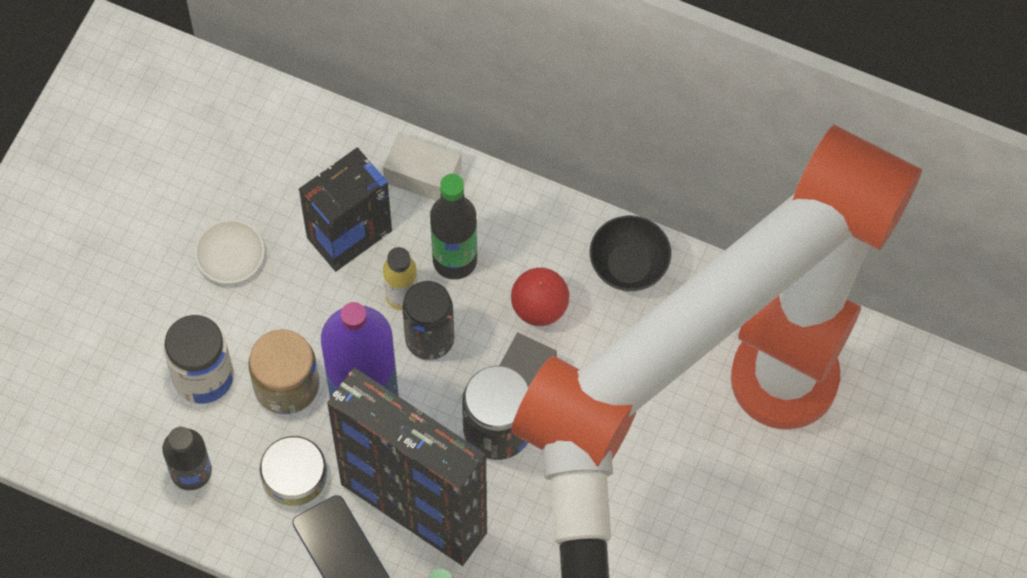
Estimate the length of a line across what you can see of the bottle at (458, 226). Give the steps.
True size ≈ 5.9 cm
Opposite edges: (430, 226), (476, 226)
Size in pixels = 476 - 430 = 46 px
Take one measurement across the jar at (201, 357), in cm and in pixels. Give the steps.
True size ≈ 7.7 cm
Opposite edges: (168, 366), (228, 351)
Size in pixels = √((228 - 168)² + (366 - 351)²) = 62 px
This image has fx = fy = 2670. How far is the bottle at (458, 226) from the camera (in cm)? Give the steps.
Distance from the camera = focal length × true size / size in pixels = 2670 × 5.9 / 46 = 342.5 cm
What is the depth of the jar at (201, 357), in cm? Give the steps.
Distance from the camera = focal length × true size / size in pixels = 2670 × 7.7 / 62 = 331.6 cm
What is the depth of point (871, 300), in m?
3.997
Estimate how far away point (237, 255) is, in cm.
353.0
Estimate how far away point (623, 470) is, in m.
3.420
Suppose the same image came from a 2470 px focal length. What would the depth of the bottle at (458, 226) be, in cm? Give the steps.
Distance from the camera = focal length × true size / size in pixels = 2470 × 5.9 / 46 = 316.8 cm
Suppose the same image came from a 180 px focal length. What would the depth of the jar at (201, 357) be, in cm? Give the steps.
Distance from the camera = focal length × true size / size in pixels = 180 × 7.7 / 62 = 22.4 cm
